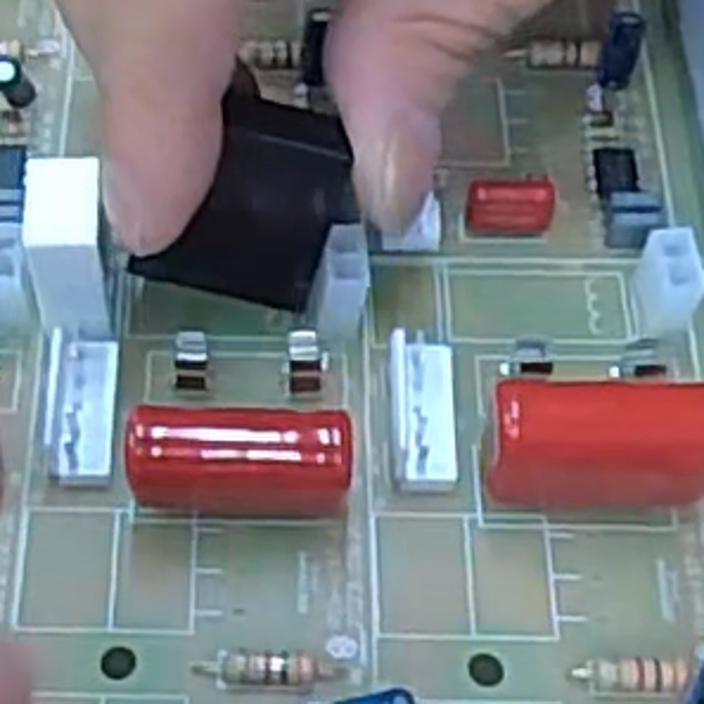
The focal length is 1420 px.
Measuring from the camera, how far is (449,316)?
0.645ft

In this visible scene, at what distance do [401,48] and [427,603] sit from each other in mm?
68

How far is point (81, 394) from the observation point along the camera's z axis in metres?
0.184

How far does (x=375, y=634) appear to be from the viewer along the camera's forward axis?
0.570 ft

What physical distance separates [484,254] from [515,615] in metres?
0.052

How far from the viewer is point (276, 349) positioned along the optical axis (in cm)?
19.1

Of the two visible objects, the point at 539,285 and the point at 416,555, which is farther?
the point at 539,285

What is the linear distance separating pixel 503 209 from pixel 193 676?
7.7 cm

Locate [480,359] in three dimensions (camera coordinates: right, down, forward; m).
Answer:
(0.017, 0.001, 0.193)

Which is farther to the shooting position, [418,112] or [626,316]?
[626,316]

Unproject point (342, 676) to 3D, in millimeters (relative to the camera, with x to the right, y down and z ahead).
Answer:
(-1, 39, 170)

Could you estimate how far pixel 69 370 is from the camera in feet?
0.610

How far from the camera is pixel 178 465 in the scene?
0.165 meters

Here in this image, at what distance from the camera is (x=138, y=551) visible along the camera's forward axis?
178 mm

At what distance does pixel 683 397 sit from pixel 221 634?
2.44 inches

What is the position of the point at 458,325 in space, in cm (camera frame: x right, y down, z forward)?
(1.4, -0.4, 19.6)

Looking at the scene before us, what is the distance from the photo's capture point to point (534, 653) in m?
0.174

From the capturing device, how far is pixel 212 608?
0.174 metres

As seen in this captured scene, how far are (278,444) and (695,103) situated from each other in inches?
3.46

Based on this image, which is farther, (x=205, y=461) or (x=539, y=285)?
(x=539, y=285)
